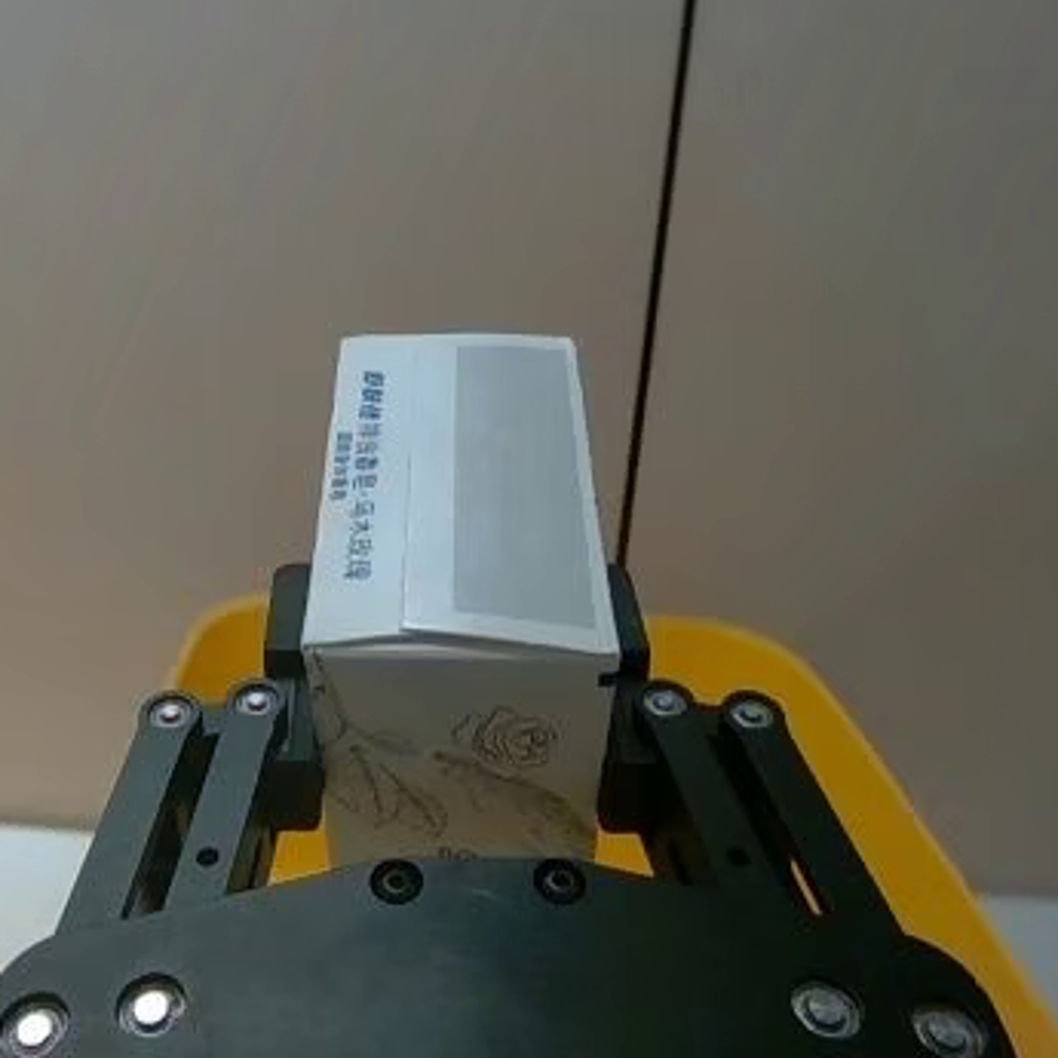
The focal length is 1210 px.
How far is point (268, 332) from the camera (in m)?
0.41
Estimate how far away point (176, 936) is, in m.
0.12
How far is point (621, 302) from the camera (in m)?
0.41
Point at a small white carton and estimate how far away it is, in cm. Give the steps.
Pixel: (458, 608)
Edge pixels: (309, 601), (609, 590)
Size in pixels = √((609 - 309)² + (601 - 590)²) = 300 px
Real size ≈ 3.6 cm
Distance = focal length × real size / size in pixels = 1210 × 3.6 / 300 = 14.5 cm
